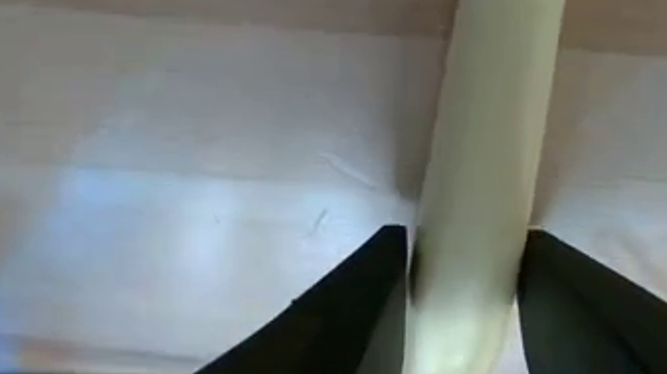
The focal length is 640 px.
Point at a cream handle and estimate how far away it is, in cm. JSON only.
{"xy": [503, 48], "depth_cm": 8.1}
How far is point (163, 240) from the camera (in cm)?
13.3
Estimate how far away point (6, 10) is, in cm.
9.4
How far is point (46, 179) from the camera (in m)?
0.12
